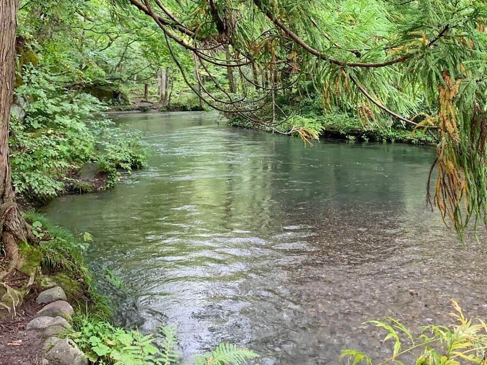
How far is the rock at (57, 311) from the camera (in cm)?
370.1
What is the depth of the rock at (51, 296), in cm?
391.2
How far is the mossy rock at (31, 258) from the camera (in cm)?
412.5
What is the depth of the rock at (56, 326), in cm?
336.1
